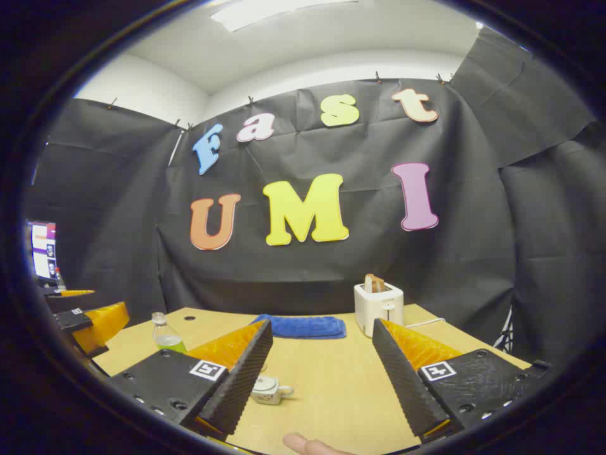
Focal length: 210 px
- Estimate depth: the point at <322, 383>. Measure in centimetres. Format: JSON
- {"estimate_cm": 31.9}
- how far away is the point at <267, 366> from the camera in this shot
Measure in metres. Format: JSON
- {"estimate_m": 0.407}
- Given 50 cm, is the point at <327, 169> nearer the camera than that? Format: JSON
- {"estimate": false}
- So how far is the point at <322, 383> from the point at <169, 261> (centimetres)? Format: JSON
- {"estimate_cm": 110.5}
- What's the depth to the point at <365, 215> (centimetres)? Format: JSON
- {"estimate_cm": 76.8}
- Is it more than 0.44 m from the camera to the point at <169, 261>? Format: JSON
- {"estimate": true}
